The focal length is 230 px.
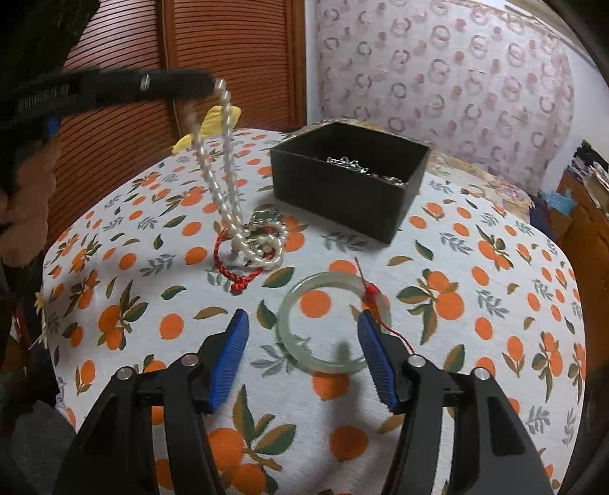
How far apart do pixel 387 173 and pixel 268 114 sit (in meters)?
1.07

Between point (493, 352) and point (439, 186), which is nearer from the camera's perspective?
point (493, 352)

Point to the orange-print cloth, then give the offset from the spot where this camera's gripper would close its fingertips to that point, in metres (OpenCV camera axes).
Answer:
[475, 289], offset (0.144, -0.009, 0.028)

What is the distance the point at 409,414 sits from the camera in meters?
0.05

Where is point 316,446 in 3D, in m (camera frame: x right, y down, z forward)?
(0.007, 0.101, 0.094)

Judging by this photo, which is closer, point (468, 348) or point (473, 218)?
point (468, 348)

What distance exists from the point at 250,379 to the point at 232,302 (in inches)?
2.27

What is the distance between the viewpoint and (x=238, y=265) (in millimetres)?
182

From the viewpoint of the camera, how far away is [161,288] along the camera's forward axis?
167mm

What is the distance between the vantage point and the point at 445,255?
0.604 ft

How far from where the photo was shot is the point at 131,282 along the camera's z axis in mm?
170

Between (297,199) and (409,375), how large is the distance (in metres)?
0.19

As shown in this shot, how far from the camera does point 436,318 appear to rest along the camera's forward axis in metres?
0.14

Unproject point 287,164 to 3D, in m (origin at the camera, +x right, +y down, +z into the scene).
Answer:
(-0.014, -0.083, 0.201)

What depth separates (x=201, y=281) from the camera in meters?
0.17

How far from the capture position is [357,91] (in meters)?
1.69

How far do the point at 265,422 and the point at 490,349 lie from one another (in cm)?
16.0

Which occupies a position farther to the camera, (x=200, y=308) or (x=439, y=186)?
(x=439, y=186)

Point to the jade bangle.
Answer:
(326, 365)

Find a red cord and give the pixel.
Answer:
(236, 266)
